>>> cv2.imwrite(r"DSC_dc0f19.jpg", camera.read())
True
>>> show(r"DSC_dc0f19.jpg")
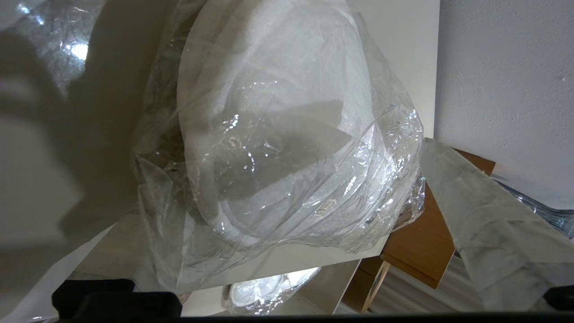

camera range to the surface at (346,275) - 90.0cm
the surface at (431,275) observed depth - 70.9cm
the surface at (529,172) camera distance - 67.5cm
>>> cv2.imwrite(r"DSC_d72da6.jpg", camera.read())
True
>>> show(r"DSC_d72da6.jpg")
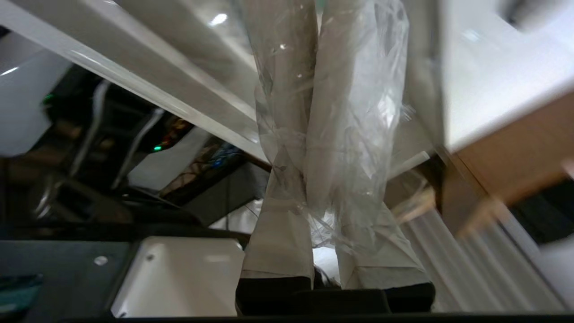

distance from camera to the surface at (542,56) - 51.7cm
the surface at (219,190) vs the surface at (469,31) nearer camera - the surface at (469,31)
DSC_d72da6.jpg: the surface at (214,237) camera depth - 56.9cm
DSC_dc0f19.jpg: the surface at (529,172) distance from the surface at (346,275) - 54.5cm
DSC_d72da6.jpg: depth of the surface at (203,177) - 146.6cm
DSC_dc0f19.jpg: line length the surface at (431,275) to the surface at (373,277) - 53.1cm
